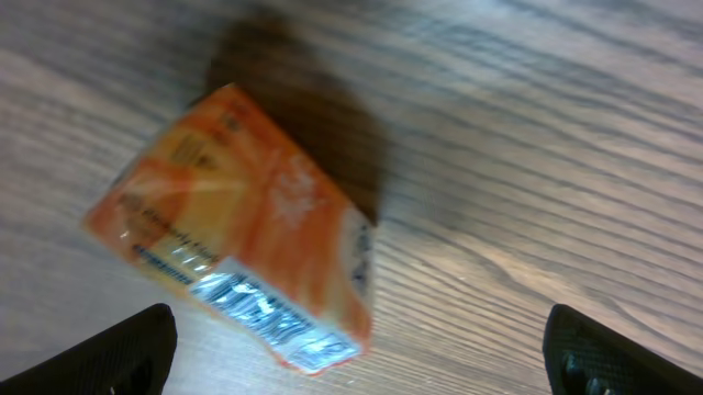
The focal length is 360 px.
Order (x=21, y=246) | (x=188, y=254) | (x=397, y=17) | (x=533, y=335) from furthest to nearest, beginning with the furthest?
(x=533, y=335) → (x=21, y=246) → (x=397, y=17) → (x=188, y=254)

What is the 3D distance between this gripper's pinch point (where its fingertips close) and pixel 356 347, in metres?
0.006

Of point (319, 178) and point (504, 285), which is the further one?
point (504, 285)

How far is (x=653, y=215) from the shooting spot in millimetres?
133

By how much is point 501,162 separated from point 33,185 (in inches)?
6.63

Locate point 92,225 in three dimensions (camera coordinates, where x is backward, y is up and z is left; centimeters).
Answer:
(-7.3, -0.6, 5.4)

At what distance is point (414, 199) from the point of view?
0.13m

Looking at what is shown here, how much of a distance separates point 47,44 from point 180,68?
37 millimetres

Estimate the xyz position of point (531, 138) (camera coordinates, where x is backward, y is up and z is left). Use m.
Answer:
(-0.116, 0.020, -0.058)

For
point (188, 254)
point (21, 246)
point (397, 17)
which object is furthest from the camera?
point (21, 246)

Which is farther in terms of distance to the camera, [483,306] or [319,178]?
[483,306]

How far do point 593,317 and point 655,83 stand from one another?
112mm

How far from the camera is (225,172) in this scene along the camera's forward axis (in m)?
0.08

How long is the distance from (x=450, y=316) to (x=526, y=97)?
0.11 meters

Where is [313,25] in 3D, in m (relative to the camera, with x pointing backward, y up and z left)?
(-0.098, 0.048, 0.011)

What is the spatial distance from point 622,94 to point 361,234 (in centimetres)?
9.0

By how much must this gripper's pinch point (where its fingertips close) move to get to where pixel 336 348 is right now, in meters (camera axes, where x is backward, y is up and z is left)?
(0.001, -0.006, 0.003)

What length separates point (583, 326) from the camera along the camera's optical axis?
8.0cm

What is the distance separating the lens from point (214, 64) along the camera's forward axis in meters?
0.10

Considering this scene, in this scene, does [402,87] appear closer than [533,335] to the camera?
Yes

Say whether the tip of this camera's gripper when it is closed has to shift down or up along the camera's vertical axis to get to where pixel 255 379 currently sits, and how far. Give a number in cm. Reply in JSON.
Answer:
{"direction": "down", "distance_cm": 7.0}

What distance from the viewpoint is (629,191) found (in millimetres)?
127

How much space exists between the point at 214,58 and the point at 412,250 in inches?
3.87

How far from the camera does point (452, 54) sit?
102 mm

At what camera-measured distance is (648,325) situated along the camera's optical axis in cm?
16.9

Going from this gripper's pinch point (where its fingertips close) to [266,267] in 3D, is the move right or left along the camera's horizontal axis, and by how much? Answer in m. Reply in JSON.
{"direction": "left", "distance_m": 0.019}

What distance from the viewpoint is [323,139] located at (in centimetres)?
11.8
